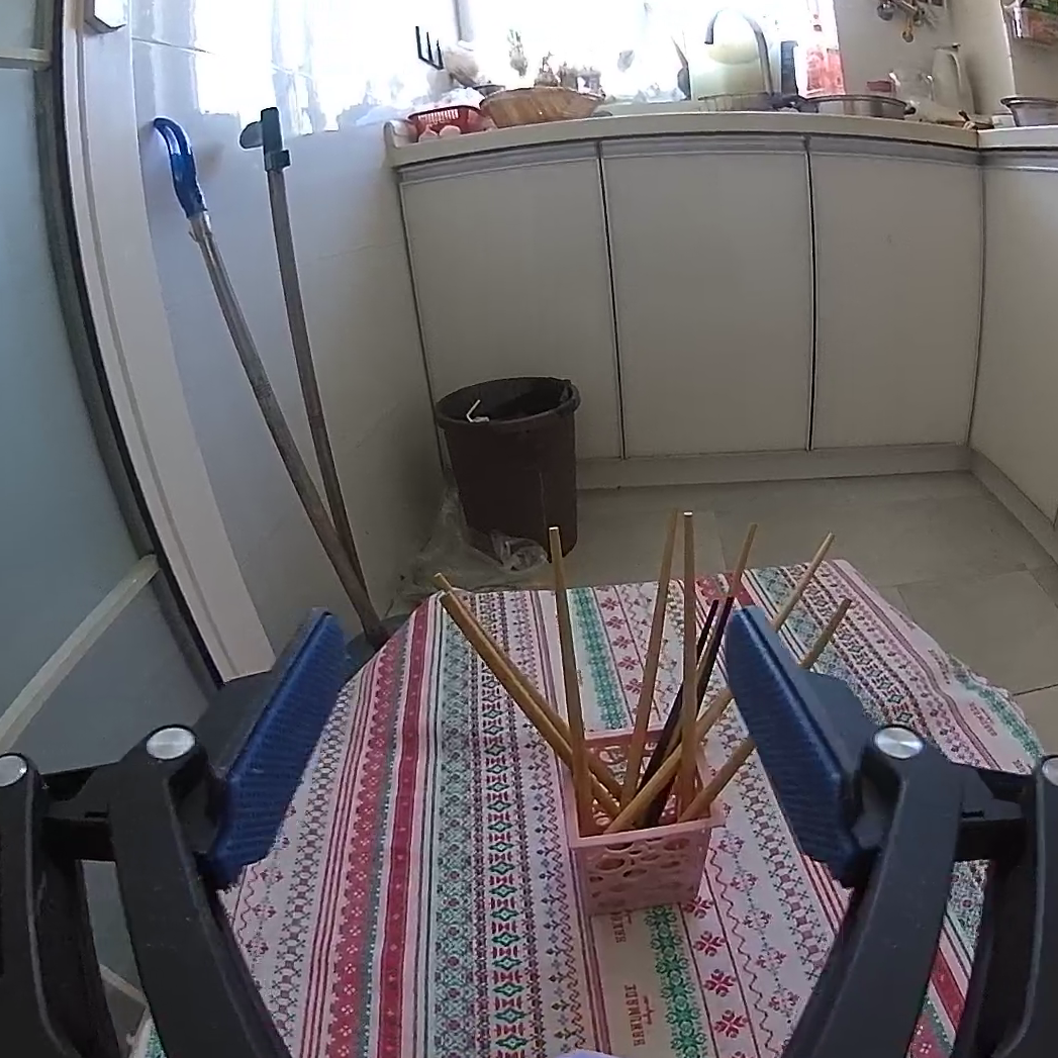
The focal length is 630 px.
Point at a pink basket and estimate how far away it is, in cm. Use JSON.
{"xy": [653, 864], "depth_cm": 26.7}
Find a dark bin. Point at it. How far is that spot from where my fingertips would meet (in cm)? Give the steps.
Where the fingertips would meet: at (537, 623), depth ≈ 13.1 cm
Dark bin: at (507, 431), depth ≈ 98.8 cm
Forward = object depth − fingertip depth = 98.8 − 13.1 = 85.7 cm
Right of the fingertips ≈ -4.9 cm
Down from the fingertips ≈ -8.0 cm
Straight-line distance = √(forward² + right² + down²) = √(85.7² + (-4.9)² + (-8.0)²) = 86.2 cm
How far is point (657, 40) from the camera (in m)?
1.413
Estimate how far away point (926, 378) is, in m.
1.110
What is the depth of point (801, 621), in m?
0.505
